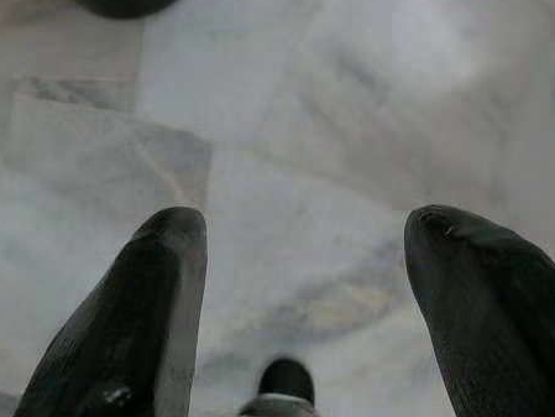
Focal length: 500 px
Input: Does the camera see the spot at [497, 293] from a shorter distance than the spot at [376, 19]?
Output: Yes
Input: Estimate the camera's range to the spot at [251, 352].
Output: 681 mm
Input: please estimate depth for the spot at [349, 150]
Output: 737 mm
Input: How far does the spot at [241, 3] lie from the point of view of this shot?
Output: 798 mm
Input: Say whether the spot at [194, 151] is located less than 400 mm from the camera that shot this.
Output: No
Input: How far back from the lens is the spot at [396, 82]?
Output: 767 mm
